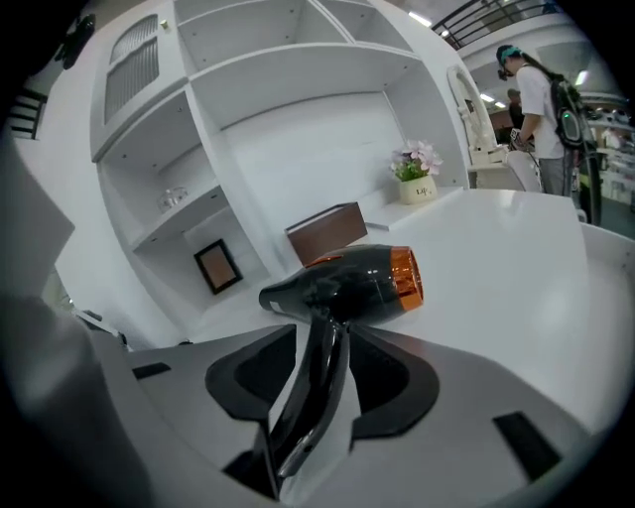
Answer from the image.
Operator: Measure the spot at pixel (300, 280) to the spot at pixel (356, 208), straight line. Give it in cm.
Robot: Looks like 28.4 cm.
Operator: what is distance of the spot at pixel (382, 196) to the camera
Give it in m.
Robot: Roughly 0.552 m from the viewpoint.
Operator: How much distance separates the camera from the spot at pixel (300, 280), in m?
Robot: The spot at pixel (300, 280) sits about 0.165 m away.
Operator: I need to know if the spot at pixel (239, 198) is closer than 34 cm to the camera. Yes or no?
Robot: yes
